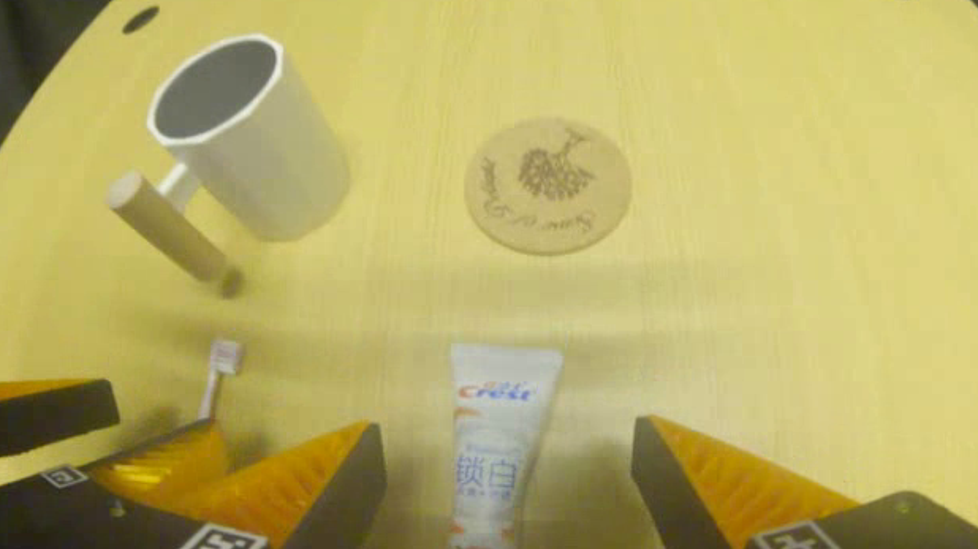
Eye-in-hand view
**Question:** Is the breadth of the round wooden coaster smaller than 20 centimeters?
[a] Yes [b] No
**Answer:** [a]

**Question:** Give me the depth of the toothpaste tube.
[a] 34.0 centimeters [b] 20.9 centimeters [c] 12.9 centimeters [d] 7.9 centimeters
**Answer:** [b]

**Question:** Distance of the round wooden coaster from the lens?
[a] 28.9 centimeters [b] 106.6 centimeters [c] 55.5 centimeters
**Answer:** [a]

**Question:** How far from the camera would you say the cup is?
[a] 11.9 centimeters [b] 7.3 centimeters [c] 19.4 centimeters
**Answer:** [c]

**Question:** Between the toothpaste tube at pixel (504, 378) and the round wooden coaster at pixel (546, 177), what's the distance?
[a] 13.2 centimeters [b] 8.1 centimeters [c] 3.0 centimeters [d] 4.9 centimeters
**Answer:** [a]

